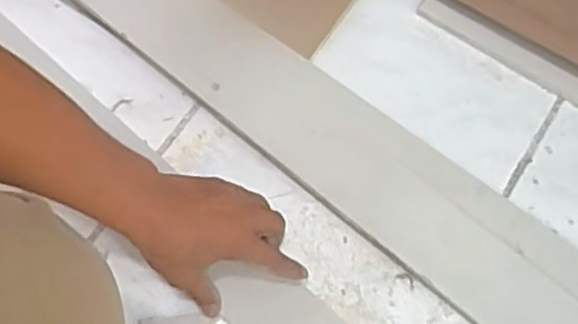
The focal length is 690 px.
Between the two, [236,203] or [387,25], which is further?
[387,25]

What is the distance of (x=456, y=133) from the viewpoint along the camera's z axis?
27.02 inches

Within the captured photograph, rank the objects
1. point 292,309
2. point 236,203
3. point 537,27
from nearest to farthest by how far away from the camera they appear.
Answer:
point 236,203, point 292,309, point 537,27

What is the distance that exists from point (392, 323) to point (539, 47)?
312mm

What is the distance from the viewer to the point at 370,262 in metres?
0.637

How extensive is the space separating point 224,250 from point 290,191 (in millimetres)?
125

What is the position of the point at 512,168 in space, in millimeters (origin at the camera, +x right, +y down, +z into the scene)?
(216, 6, 677)

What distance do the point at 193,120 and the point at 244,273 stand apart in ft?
0.528

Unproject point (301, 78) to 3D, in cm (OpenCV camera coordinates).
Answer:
(1.3, -8.2, 67.3)

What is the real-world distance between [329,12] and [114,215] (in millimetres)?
325

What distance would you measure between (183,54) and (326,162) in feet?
0.579

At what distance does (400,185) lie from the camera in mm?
651

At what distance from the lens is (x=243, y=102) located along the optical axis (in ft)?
2.165

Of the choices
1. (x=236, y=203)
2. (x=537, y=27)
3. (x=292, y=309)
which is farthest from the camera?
(x=537, y=27)

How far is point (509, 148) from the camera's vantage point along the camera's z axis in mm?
684

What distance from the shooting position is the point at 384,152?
25.85 inches

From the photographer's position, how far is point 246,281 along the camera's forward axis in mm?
623

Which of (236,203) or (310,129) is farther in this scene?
(310,129)

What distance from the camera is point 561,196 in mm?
672

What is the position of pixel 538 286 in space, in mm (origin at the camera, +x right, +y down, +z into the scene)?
(221, 111, 624)

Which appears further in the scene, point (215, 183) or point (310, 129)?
point (310, 129)

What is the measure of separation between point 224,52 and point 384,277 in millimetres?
263

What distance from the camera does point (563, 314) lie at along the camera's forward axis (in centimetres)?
61.7
